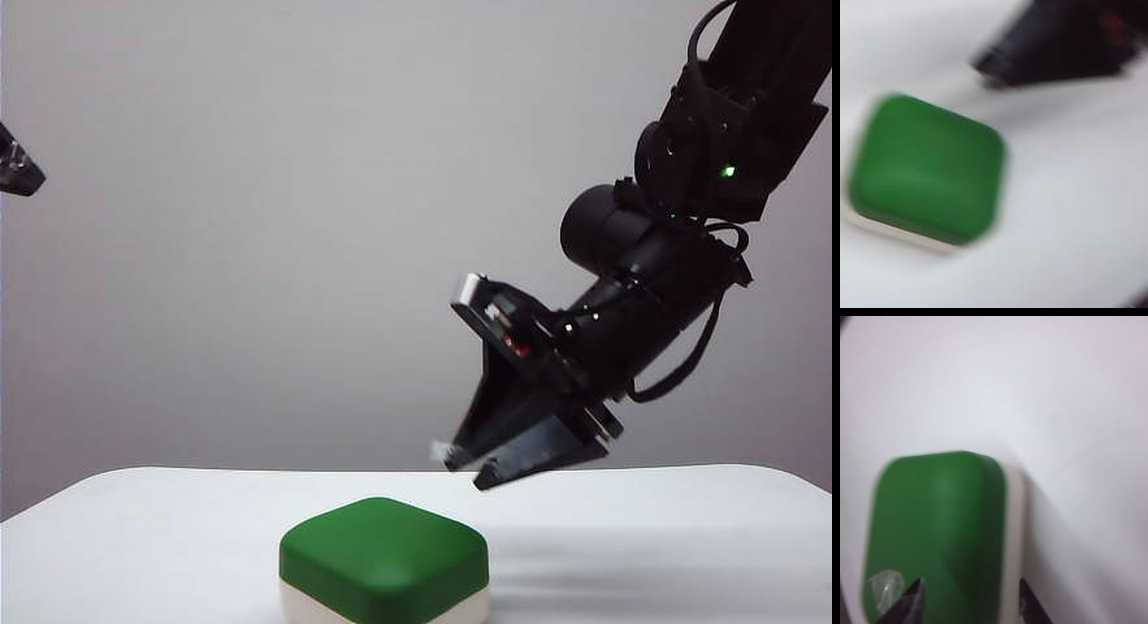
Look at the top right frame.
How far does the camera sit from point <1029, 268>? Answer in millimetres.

397 millimetres.

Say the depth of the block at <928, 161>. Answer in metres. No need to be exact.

0.33 metres.

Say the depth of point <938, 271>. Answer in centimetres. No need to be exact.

36 centimetres.

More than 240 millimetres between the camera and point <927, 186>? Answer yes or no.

Yes.

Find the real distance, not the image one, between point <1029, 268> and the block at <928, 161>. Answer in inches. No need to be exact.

5 inches.

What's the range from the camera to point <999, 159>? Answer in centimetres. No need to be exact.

37 centimetres.

